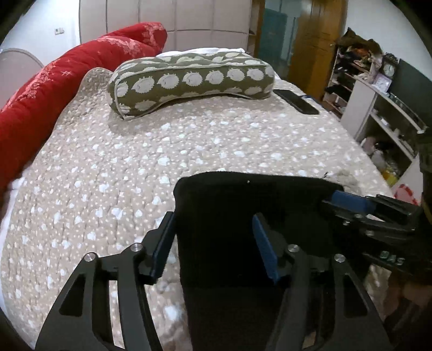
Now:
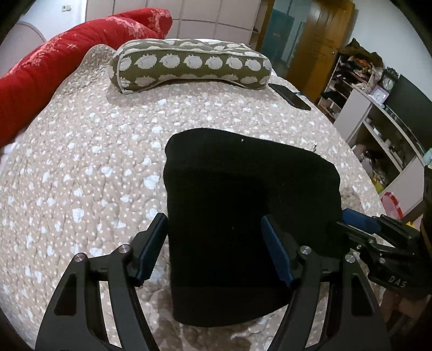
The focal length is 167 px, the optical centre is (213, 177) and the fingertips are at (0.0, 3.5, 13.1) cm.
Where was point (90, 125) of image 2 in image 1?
[95, 159]
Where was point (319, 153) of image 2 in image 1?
[332, 165]
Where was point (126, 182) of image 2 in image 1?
[139, 224]
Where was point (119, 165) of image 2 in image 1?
[129, 205]
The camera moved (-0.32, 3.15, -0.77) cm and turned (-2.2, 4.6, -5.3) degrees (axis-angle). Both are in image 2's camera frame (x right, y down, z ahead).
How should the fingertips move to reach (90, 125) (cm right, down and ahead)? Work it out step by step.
Same point in image 1: (95, 159)
Lens distortion: too large to triangulate
Depth by eye ≈ 22.0 cm
Right of the camera ≈ -21.3 cm
Down from the camera ≈ -8.9 cm
From the fingertips = (right, down, depth) − fingertips = (-21.3, -8.9, 22.0) − (0.0, 3.5, 13.1) = (-21.3, -12.4, 8.9) cm
Between the fingers? no
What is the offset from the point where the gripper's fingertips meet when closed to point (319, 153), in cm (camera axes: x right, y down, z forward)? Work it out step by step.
Same point in image 1: (332, 165)
Lens distortion: too large to triangulate
Depth by eye ≈ 26.6 cm
Right of the camera ≈ 19.8 cm
Down from the camera ≈ -4.5 cm
From the fingertips = (right, down, depth) − fingertips = (19.8, -4.5, 26.6) − (0.0, 3.5, 13.1) = (19.8, -8.0, 13.5) cm
Between the fingers? no
